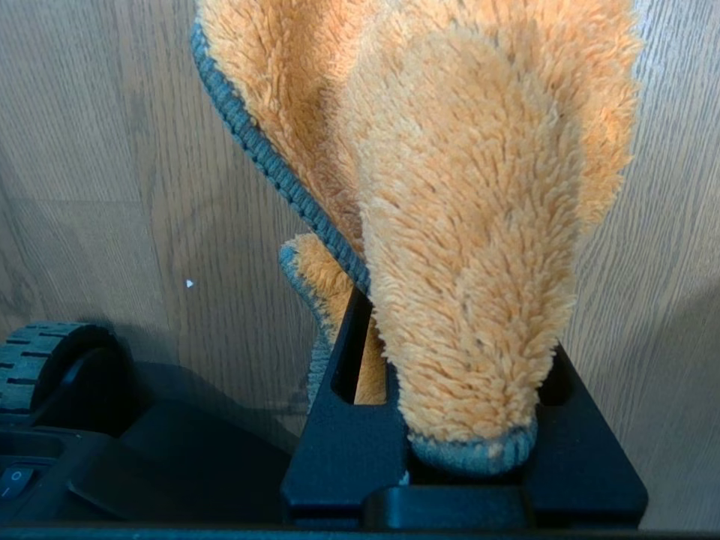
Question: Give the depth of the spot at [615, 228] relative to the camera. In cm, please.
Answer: 41.1 cm

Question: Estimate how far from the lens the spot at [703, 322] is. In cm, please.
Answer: 44.9 cm

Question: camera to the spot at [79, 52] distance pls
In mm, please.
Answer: 405 mm

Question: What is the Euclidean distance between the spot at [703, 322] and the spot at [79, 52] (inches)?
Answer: 23.8 in

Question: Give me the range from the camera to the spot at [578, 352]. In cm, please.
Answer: 47.4 cm

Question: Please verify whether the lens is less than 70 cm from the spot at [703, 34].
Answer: yes

